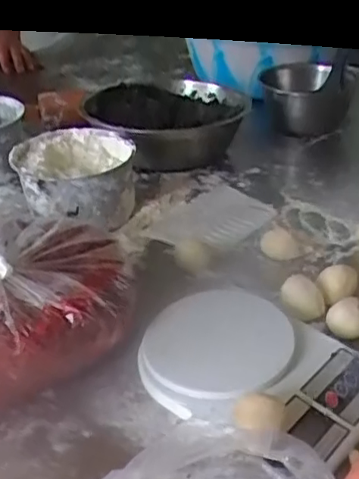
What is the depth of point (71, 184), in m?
0.728
